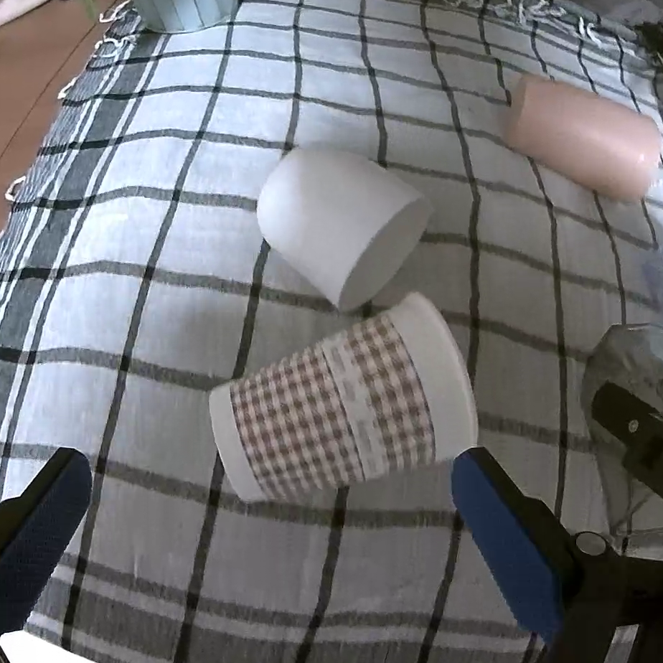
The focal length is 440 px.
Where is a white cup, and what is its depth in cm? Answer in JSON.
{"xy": [338, 216], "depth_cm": 17.9}
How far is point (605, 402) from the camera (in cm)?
14.6
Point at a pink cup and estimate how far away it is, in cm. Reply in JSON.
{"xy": [589, 138], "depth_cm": 21.5}
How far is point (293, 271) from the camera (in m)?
0.237
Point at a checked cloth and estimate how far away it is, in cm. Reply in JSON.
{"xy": [130, 284], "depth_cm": 23.7}
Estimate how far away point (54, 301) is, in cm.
23.6
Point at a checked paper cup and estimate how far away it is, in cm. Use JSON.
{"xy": [374, 401], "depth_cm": 14.8}
